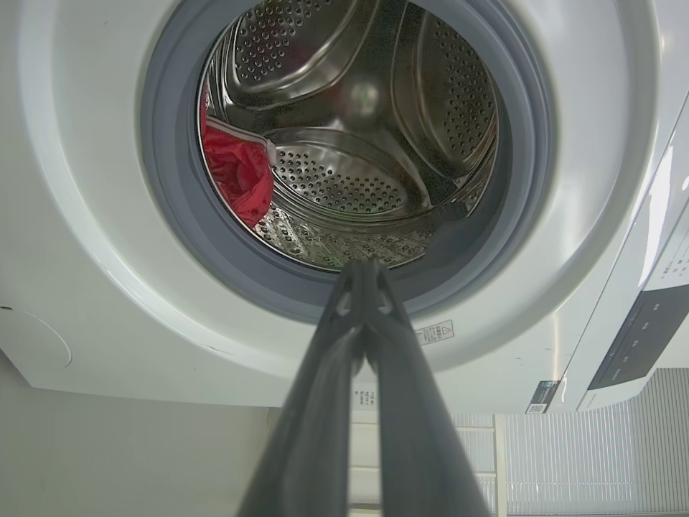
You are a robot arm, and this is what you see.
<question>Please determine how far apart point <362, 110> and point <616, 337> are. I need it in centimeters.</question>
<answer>52.5cm.</answer>
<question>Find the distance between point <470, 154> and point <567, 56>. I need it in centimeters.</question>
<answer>42.9cm.</answer>
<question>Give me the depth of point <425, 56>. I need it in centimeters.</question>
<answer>56.7cm.</answer>
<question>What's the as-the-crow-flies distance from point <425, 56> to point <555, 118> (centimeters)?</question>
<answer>38.4cm.</answer>
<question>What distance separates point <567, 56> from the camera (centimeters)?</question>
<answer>23.4cm.</answer>
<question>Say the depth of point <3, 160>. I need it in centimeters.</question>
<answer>30.7cm.</answer>
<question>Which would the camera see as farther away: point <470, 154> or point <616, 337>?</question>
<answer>Point <470, 154>.</answer>
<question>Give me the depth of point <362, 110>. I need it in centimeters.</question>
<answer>64.0cm.</answer>
